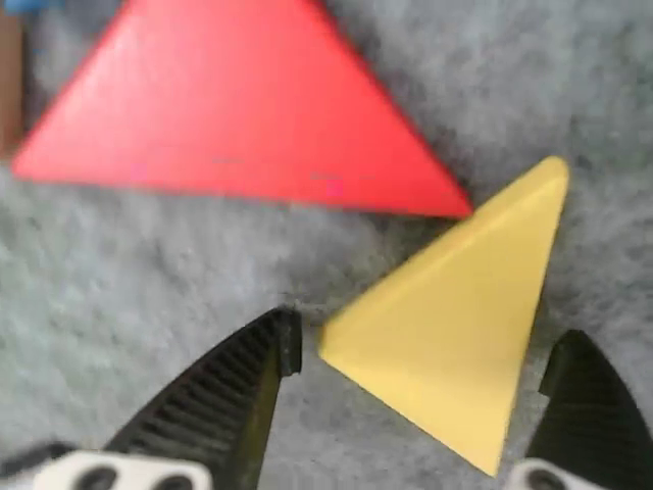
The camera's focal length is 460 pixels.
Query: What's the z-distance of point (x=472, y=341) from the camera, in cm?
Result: 11.2 cm
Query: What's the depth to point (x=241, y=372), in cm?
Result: 9.9 cm
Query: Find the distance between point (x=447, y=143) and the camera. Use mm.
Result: 95 mm
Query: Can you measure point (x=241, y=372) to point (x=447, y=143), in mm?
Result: 64 mm
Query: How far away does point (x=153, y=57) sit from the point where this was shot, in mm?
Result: 84 mm
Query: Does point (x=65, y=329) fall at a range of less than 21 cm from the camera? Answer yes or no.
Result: Yes
